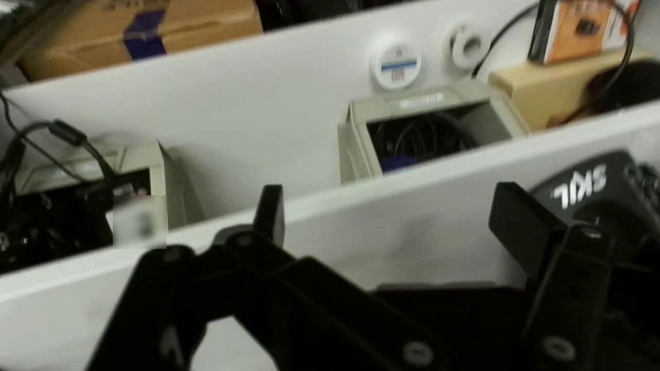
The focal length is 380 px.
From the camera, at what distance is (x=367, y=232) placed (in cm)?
23.6

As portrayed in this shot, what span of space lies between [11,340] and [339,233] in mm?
202

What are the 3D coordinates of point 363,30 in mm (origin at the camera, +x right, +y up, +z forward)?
(39, 193, 479)

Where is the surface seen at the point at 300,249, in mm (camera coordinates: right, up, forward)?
(-20, -41, 229)

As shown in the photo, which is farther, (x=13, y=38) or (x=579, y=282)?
(x=13, y=38)

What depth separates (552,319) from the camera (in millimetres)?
77

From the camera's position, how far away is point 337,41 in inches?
18.92

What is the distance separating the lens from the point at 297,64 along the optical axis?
19.17 inches

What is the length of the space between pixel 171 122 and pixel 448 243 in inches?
15.38

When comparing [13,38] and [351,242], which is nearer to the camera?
[351,242]

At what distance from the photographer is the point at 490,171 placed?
23.1 cm

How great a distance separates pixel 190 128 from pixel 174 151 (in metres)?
0.04

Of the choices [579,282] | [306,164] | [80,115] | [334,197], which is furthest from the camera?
[306,164]

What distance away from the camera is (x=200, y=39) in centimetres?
55.0

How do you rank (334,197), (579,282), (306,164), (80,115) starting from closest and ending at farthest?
(579,282) → (334,197) → (80,115) → (306,164)

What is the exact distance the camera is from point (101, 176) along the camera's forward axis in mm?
429

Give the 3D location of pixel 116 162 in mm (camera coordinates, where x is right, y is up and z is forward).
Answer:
(-258, 23, 449)

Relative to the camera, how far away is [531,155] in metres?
0.23

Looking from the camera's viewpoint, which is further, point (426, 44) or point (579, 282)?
point (426, 44)

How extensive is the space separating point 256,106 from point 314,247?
32.4 centimetres

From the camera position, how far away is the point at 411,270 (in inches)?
10.59

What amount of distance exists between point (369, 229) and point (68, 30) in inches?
24.48

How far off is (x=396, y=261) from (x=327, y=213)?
0.07m
